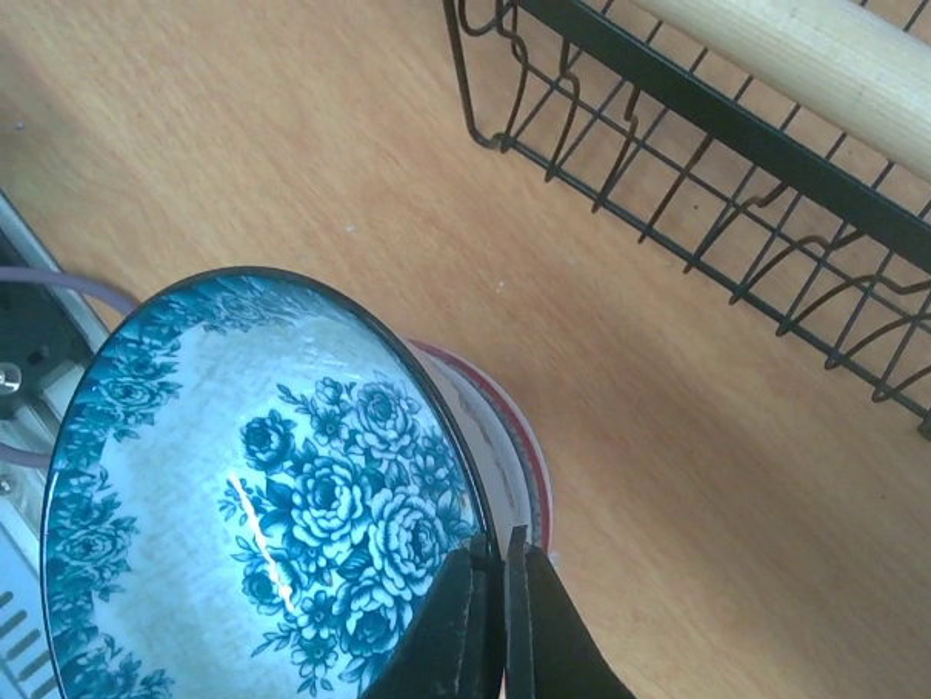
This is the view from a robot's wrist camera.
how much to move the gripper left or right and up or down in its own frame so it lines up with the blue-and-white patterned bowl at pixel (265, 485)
Move the gripper 6 cm to the left and 3 cm down.

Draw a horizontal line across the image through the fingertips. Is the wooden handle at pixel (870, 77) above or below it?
In the image, the wooden handle at pixel (870, 77) is above the fingertips.

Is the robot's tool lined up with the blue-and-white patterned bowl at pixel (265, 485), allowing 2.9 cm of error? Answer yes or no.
No.

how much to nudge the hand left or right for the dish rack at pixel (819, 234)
Something like 17 cm to the right.

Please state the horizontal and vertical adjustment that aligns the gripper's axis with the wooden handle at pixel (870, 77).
7 cm to the right and 7 cm up.

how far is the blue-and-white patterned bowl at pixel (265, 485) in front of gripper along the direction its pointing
Approx. 6 cm.

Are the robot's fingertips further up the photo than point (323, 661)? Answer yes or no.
Yes.

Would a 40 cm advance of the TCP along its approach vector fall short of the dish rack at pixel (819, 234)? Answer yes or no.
No.

